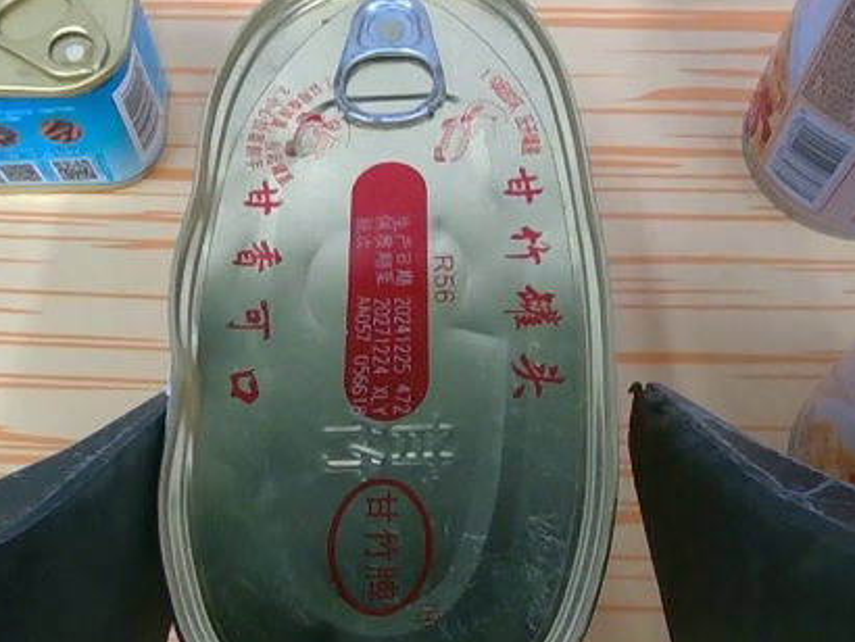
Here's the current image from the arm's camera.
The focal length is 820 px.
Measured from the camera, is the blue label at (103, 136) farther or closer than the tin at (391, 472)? farther
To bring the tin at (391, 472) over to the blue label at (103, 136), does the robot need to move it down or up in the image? up
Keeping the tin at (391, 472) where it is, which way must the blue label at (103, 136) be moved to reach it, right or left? right
